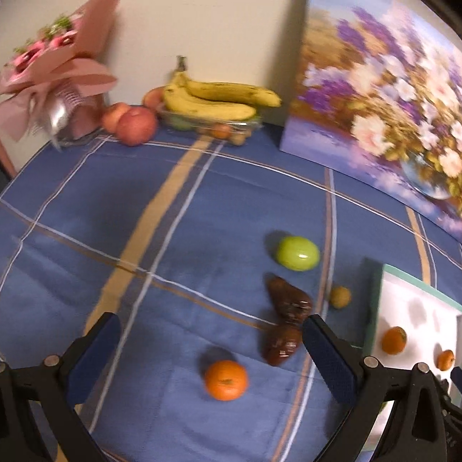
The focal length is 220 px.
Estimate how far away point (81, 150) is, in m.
0.357
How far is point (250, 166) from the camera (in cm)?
31.9
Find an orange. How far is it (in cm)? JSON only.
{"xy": [226, 377], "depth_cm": 16.1}
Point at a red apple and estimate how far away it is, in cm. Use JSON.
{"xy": [137, 125], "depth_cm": 31.7}
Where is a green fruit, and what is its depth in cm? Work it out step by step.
Location: (297, 254)
Endpoints: (292, 270), (304, 237)
Size in the image = sqrt((304 - 292)^2 + (270 - 237)^2) = 35 px
Actual size ≈ 3.8 cm
Distance = focal length * actual size / size in the image = 220 * 3.8 / 35 = 23.9 cm
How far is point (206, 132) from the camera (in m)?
0.355
